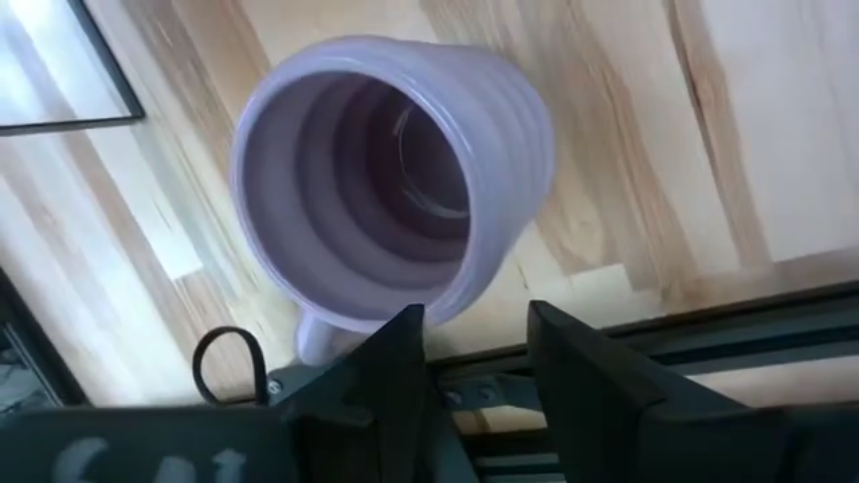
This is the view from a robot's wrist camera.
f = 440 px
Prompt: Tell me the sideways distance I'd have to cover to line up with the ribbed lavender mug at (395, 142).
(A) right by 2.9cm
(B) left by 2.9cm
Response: B

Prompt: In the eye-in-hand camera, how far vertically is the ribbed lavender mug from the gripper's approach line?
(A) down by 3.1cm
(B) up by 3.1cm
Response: B

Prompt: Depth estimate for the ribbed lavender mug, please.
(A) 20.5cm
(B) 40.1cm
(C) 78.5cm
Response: A

